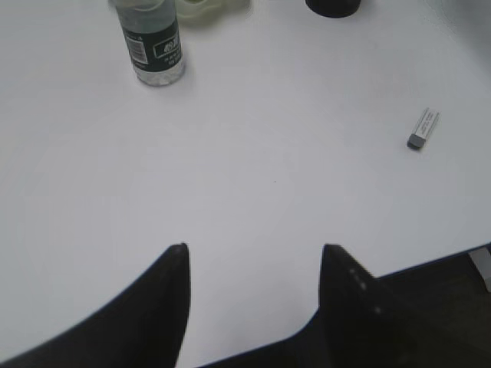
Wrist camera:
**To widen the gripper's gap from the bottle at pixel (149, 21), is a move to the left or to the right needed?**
right

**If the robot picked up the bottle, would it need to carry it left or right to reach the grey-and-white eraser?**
right

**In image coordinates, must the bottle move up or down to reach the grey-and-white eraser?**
down

